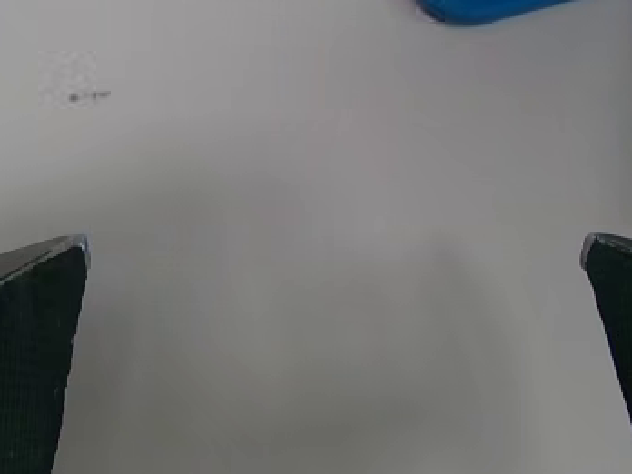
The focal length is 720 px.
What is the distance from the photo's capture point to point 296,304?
160 mm

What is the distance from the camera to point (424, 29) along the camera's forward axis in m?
0.23

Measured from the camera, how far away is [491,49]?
0.22m

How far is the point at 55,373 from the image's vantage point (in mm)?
89

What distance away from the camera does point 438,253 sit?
0.546 ft

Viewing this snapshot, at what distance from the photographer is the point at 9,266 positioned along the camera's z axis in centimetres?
8.1

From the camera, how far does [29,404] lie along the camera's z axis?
0.08 m

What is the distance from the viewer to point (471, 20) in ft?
0.73
